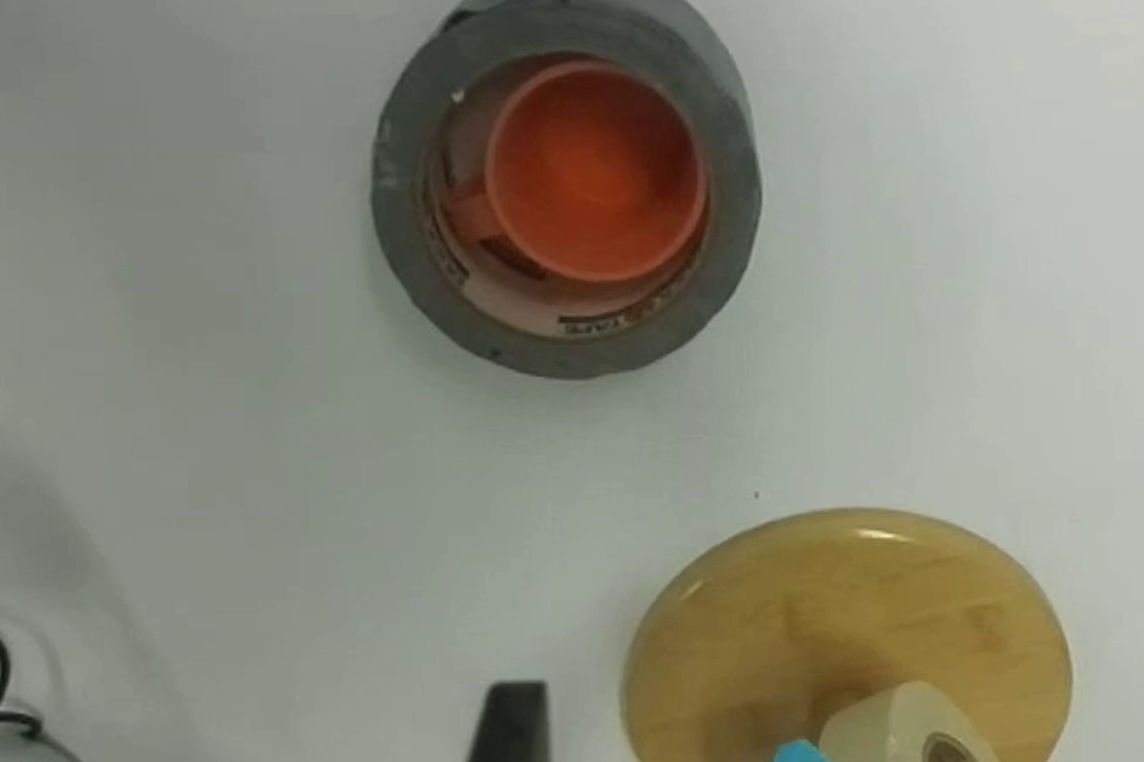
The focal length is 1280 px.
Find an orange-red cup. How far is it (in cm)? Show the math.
Pixel: (585, 194)
Endpoints: (492, 126), (693, 234)
Span in pixels = √((693 − 492)² + (234 − 126)²) = 228 px
Physical span ≈ 5.8 cm
Depth = focal length × physical span ÷ span in pixels = 1280 × 5.8 ÷ 228 = 32.6 cm
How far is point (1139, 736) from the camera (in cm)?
49.1
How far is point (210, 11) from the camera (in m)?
0.360
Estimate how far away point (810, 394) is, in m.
0.417
